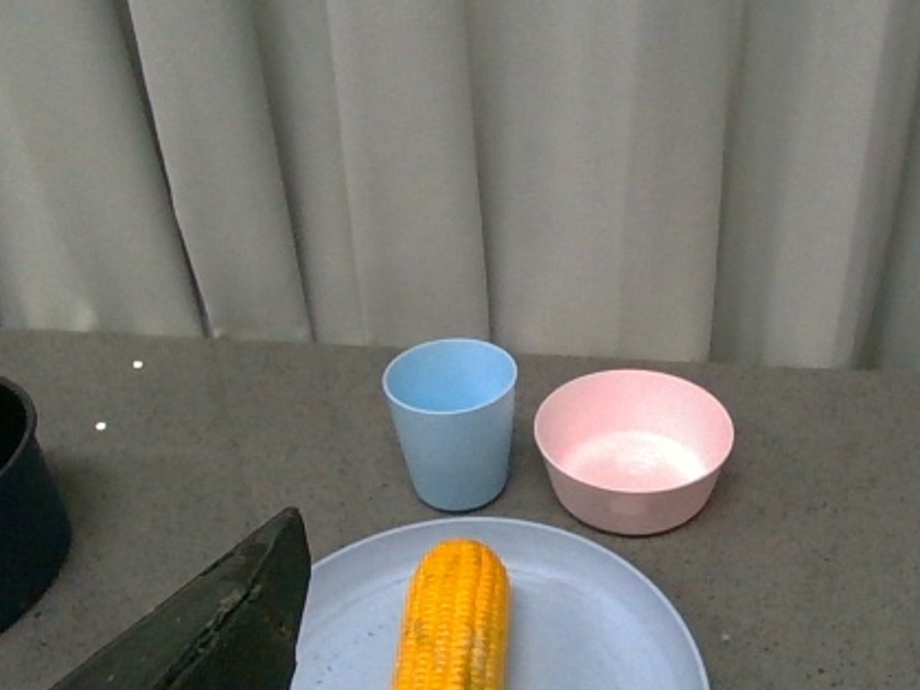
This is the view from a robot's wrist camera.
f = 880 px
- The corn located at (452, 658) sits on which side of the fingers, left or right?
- Left.
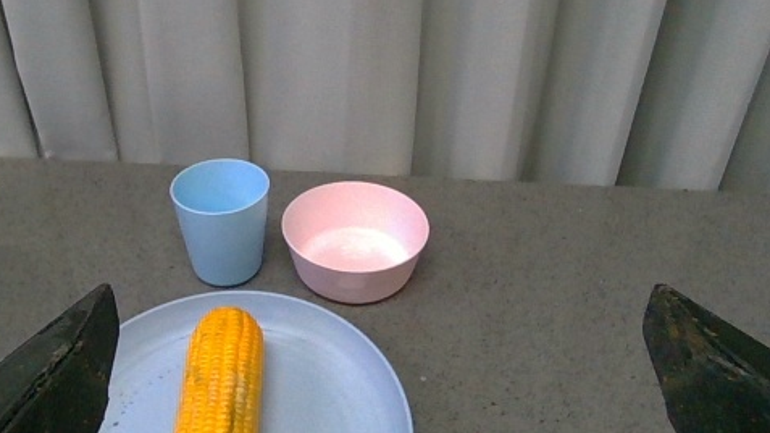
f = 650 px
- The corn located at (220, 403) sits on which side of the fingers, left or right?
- Left.
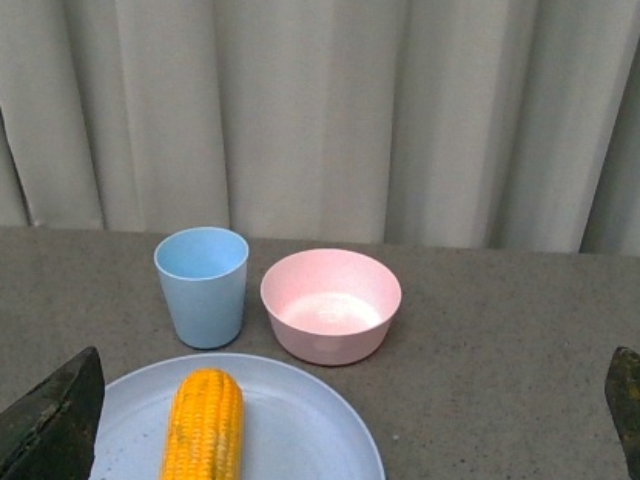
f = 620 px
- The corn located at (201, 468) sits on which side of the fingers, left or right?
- Left.
